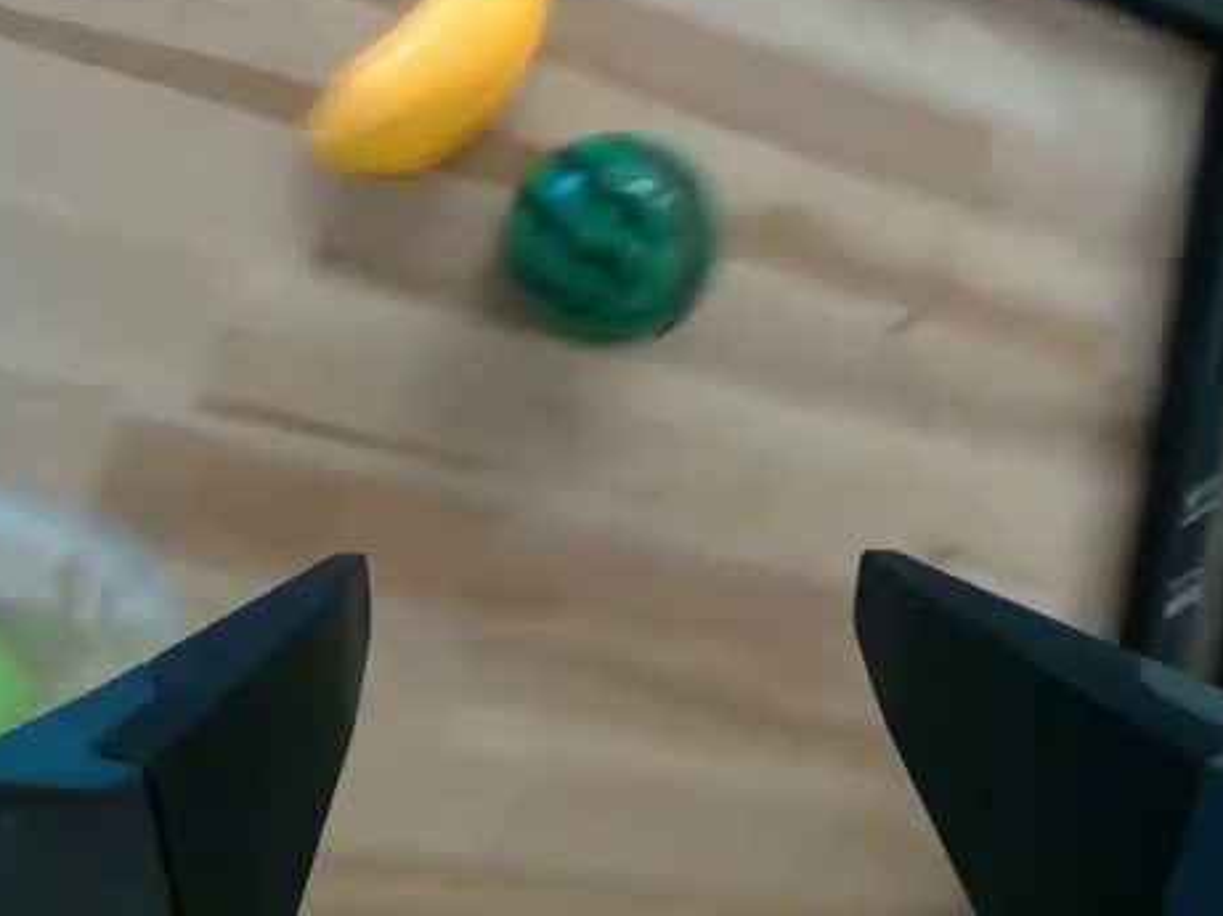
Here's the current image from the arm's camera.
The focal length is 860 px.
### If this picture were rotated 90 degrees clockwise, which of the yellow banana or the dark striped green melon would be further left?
The dark striped green melon.

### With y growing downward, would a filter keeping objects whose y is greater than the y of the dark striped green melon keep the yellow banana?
No.

